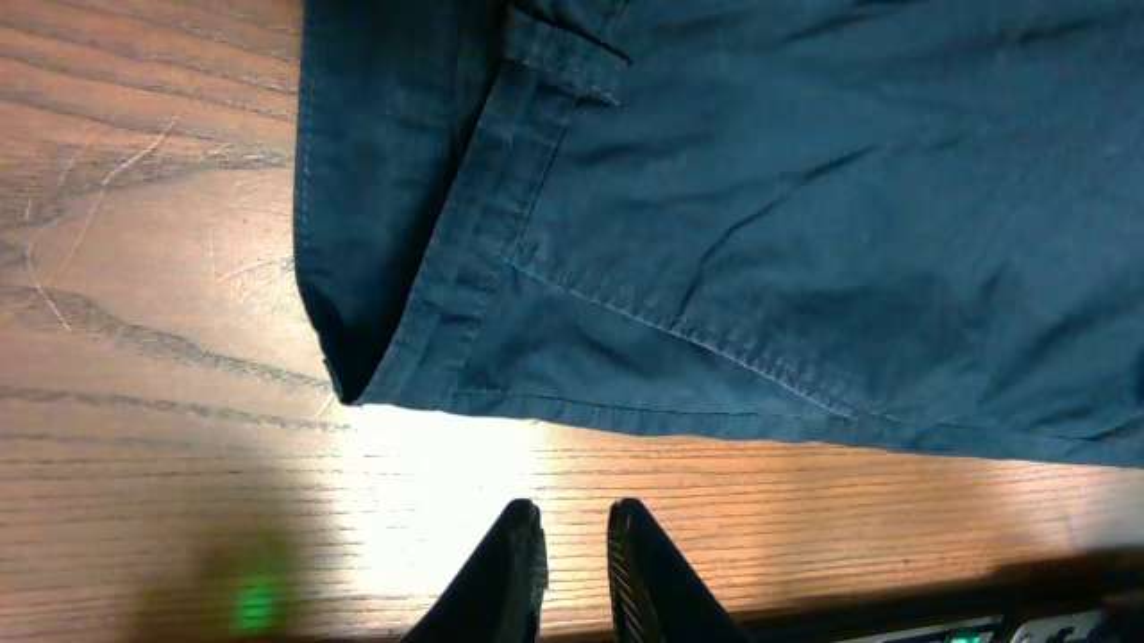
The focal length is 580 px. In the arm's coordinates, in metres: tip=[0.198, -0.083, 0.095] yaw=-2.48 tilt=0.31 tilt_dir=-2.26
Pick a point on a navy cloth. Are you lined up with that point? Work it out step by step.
Navy cloth: at (712, 217)
Where the gripper would land: (484, 326)
Error right in the image ≈ 0.076 m
Error up in the image ≈ 0.029 m
Image right, in the arm's axes = (cos(yaw), sin(yaw)) = (cos(-2.48), sin(-2.48)) = (-0.789, -0.614)
Image up, in the arm's axes = (-sin(yaw), cos(yaw)) = (0.614, -0.789)
Move = error right * image right + error up * image up = 0.076 * (-0.789, -0.614) + 0.029 * (0.614, -0.789) = (-0.042, -0.070) m
New position = tip + move = (0.198, -0.083) + (-0.042, -0.070) = (0.156, -0.153) m
Length of the move = sqrt((-0.042)^2 + (-0.070)^2) = 0.082 m
Lined up (within 0.02 m)? 0.082 >= 0.02, so no
